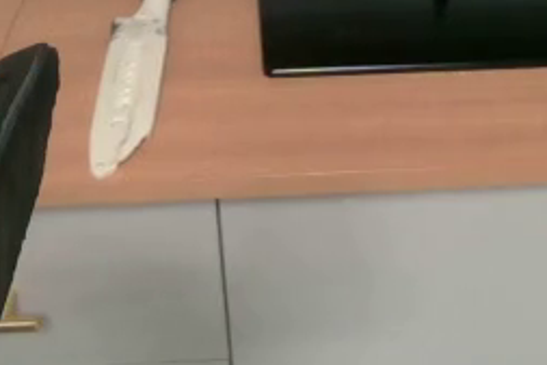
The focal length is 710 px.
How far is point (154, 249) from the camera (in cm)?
50.5
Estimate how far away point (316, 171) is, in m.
0.441
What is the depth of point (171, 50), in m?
0.518
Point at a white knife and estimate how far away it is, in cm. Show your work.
Pixel: (135, 65)
Opposite edges: (107, 54), (162, 64)
Apparent span = √((162 - 107)² + (64 - 54)²) = 56 px
Real span ≈ 4.0 cm
Distance from the camera = focal length × real span / apparent span = 710 × 4.0 / 56 = 50.7 cm
